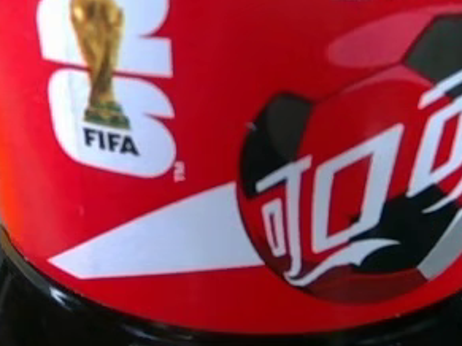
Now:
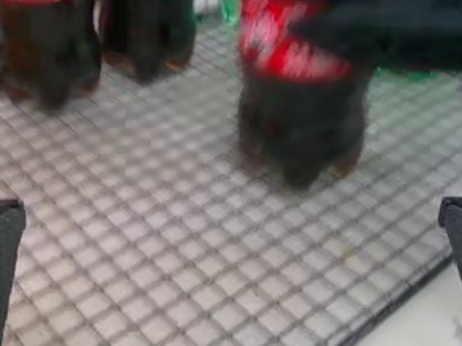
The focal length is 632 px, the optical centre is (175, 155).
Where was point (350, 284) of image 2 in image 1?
hidden
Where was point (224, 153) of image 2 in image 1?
hidden
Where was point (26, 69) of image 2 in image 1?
out of view
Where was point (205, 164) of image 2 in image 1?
hidden
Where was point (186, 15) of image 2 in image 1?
hidden
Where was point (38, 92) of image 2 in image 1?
out of view
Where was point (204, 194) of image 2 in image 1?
hidden
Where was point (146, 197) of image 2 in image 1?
hidden
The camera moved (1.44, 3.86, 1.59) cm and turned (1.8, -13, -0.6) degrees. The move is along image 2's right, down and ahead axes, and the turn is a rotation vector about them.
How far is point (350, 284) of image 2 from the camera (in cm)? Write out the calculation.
Match in image 1: hidden, so can't triangulate
Depth ≈ 26.1 cm
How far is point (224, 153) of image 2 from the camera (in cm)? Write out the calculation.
Match in image 1: hidden, so can't triangulate
Depth ≈ 33.8 cm
